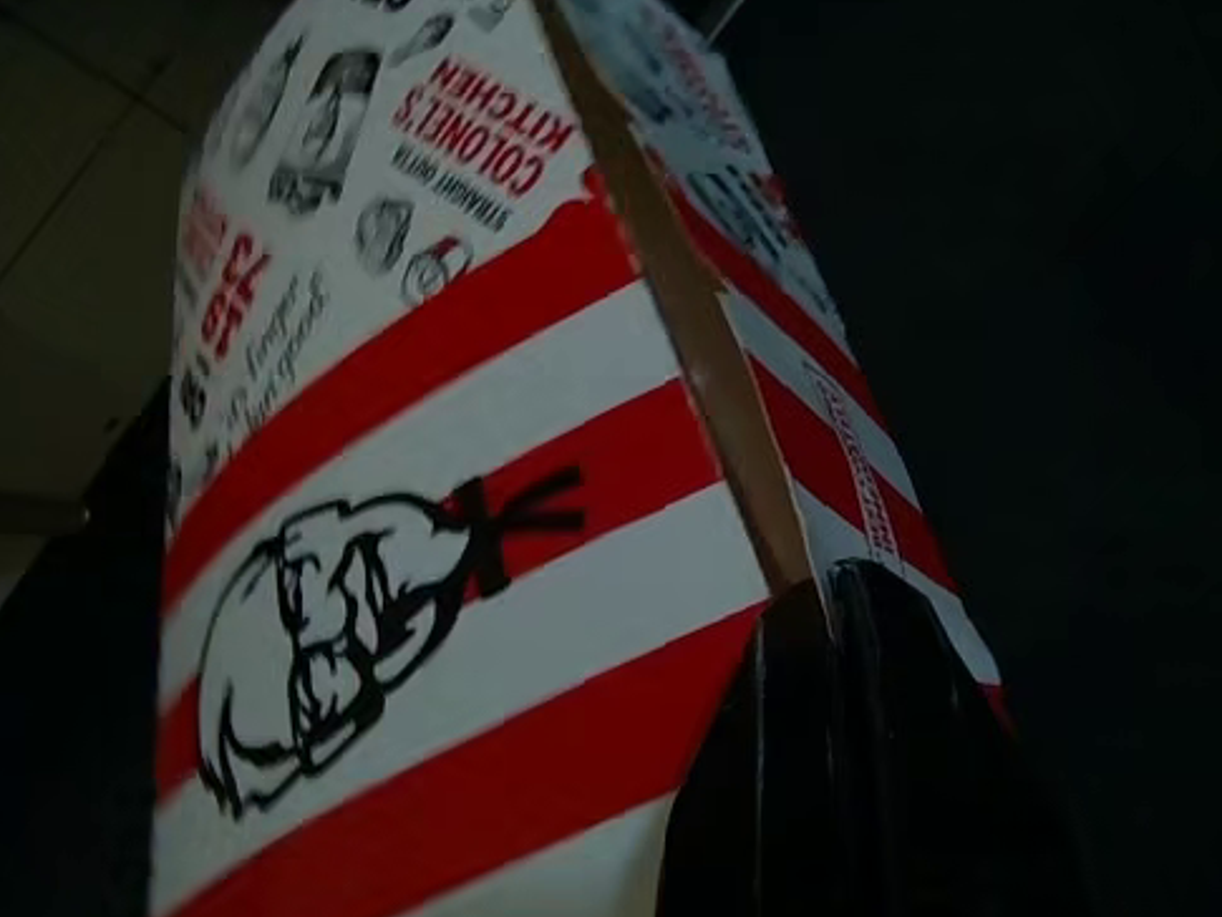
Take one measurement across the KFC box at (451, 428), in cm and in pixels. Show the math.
Actual size ~ 12.5 cm
Opposite edges: (172, 417), (894, 447)
Size in pixels = sqrt((894 - 172)**2 + (447 - 417)**2) = 723 px
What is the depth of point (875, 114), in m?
0.582
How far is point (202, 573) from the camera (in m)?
0.156
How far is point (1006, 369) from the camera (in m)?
0.541
